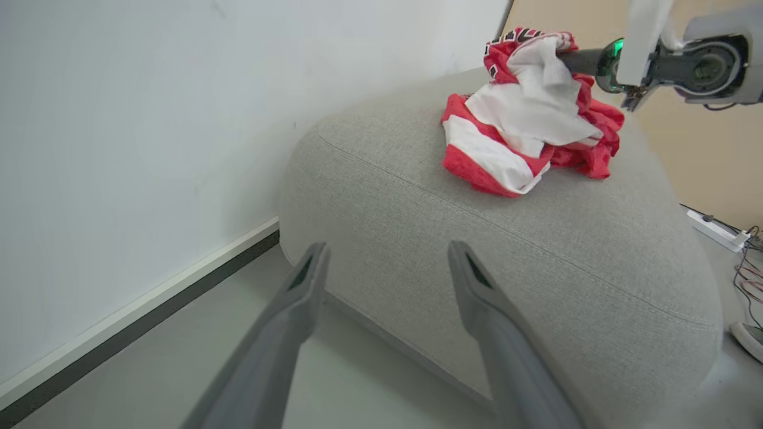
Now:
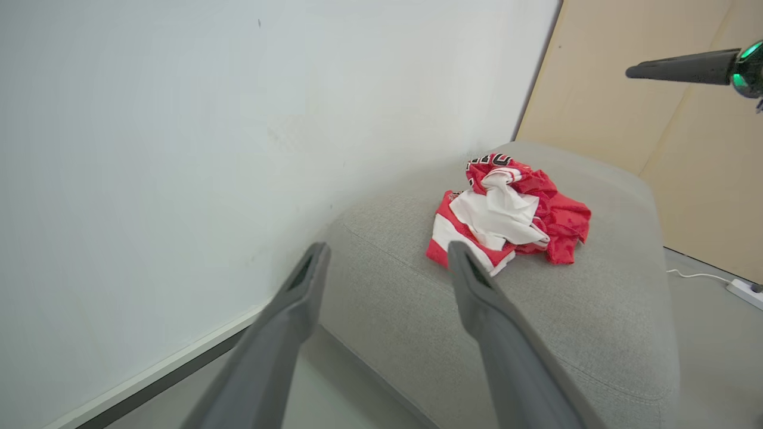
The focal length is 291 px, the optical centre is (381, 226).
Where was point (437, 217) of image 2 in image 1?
[451, 119]
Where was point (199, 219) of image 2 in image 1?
[102, 126]
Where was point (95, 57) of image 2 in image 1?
out of view
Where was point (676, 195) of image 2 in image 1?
[645, 128]
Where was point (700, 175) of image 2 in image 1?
[670, 107]
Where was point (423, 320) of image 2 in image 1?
[439, 253]
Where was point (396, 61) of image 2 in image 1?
out of view
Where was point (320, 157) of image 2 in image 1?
[279, 48]
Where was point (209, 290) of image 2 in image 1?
[137, 234]
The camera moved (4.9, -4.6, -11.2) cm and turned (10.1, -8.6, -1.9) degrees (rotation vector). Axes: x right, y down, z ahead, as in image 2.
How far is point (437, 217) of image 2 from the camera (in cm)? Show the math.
In image 1: (451, 119)
Lens distortion: small
Without the rotation = (451, 119) rotated by (-10.1, 8.6, 1.9) degrees = (498, 174)
Shift in x = 498 - 437 = 61 px
Pixels from centre = 498 - 381 = 117 px
Depth = (focal length * move right - pixels from centre * move ahead) / shift = (291 * 4.9 - 117 * (-11.2)) / 61 = (1425.9 - (-1310.4)) / 61 = 2736.3 / 61 = 44.9 cm
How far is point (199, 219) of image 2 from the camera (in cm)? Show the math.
In image 1: (102, 126)
Lens distortion: too large to triangulate
Depth ≈ 45.8 cm
